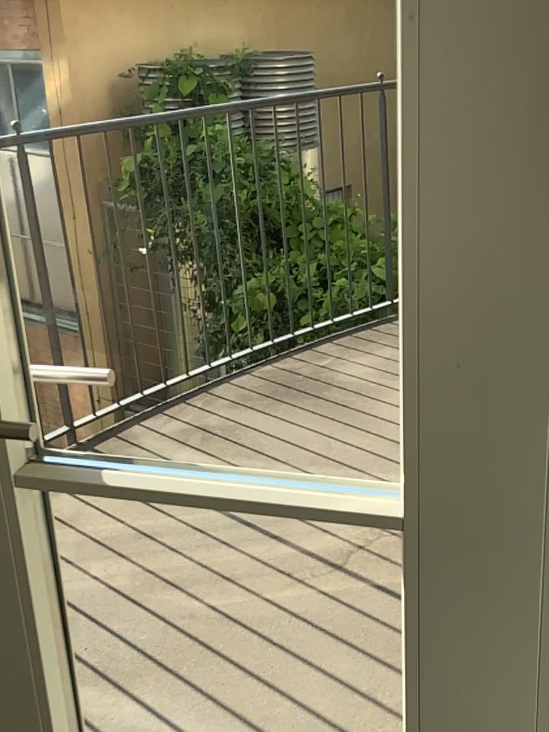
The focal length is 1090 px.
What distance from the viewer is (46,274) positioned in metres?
2.77

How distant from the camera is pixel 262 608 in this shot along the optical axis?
2624mm

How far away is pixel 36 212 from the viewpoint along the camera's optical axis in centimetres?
273

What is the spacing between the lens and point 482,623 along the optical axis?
1109 mm

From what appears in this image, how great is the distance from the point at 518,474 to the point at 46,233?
77.6 inches

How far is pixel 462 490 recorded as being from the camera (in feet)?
3.51

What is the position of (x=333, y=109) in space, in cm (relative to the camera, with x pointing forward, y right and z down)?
(419, 23, -96)

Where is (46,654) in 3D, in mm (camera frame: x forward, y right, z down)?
(1350, -283, 358)

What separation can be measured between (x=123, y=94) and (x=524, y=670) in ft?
7.60

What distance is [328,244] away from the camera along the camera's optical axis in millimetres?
4192

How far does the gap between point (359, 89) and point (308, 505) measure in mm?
3258

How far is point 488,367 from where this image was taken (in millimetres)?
1018

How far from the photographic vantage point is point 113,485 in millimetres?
1241

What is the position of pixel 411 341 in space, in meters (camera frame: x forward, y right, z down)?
(1.02, 0.13, -0.02)

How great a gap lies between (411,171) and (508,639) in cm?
49

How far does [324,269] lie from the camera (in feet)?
13.8
